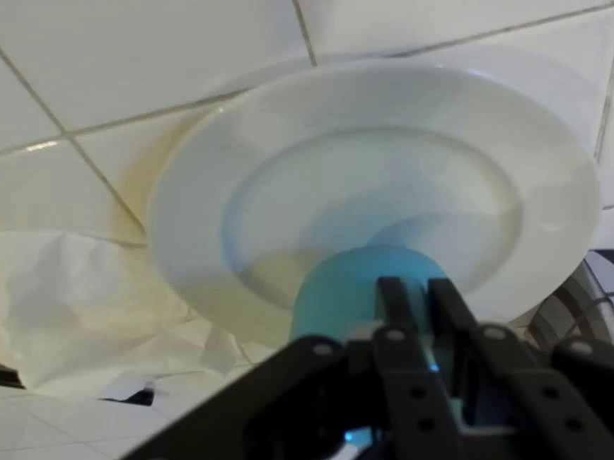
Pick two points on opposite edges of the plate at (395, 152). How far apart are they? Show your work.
True size ≈ 19.5 cm
Edges: (147, 222), (594, 174)
Apparent size = √((594 − 147)² + (222 − 174)²) = 450 px
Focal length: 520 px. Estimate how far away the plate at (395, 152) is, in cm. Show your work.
Distance = focal length × true size / apparent size = 520 × 19.5 / 450 = 22.5 cm
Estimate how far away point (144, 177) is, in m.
0.239
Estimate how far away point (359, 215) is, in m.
0.252
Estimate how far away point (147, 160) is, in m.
0.232
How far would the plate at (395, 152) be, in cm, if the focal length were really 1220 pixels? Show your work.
Distance = focal length × true size / apparent size = 1220 × 19.5 / 450 = 52.9 cm
